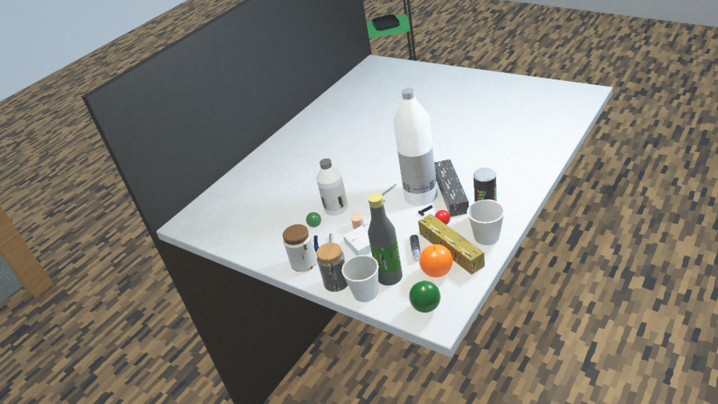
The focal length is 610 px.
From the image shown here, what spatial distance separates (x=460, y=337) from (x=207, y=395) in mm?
1452

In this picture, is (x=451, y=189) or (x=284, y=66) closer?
(x=451, y=189)

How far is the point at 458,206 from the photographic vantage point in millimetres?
1505

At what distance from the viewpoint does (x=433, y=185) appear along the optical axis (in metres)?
1.56

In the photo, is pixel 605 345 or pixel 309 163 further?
pixel 605 345

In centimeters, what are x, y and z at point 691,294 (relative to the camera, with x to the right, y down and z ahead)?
(129.0, 36.0, 237.3)

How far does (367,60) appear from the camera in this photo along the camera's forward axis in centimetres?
230.0

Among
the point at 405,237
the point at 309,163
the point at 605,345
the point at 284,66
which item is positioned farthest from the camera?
the point at 605,345

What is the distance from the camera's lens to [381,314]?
1.31 m

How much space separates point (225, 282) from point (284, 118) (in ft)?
1.86

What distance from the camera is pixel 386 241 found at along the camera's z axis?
129.4 centimetres

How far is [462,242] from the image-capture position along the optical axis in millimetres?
1381

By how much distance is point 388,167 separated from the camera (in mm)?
1735

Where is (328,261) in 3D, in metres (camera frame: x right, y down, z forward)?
(-0.065, 0.129, 1.323)

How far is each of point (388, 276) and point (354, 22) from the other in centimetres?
117.9

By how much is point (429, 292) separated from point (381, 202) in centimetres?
20.9

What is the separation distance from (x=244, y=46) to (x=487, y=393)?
1.44m

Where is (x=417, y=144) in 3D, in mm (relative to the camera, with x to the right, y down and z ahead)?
(139, -137, 1461)

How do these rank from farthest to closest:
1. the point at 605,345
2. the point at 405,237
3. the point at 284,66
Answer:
the point at 605,345, the point at 284,66, the point at 405,237

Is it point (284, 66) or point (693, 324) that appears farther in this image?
point (693, 324)

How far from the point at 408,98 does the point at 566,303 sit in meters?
1.40

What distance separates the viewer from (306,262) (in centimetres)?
143.0

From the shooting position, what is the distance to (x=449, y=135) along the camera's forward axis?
181.4 cm
